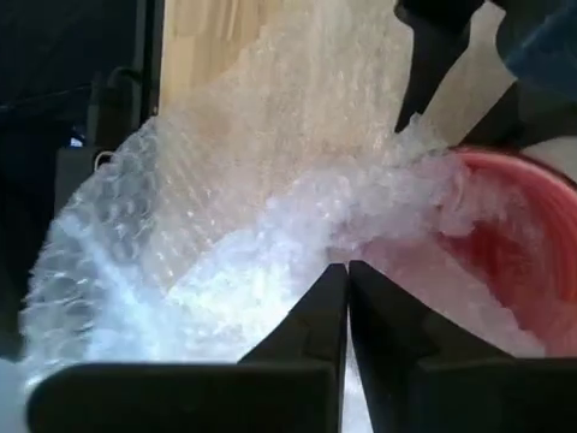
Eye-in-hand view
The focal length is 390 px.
I need the actual distance from pixel column 99, row 138 to pixel column 459, row 140, not the on-screen one. Answer in centimeters. Around 19.8 cm
I need the actual distance from pixel column 299, row 319 to pixel column 473, row 114, not the on-screen one. Answer in centimeters. Around 17.9 cm
I need the actual distance from pixel column 213, row 218 to pixel column 141, row 43, not the on-screen one. Answer in centimeters. Around 12.4 cm
Roughly how much farther back than pixel column 355, row 283 is pixel column 141, row 43 in centimeters? Around 16.4 cm
What's the distance to pixel column 473, row 114 from the camera position in centimeters? Around 20.3 cm
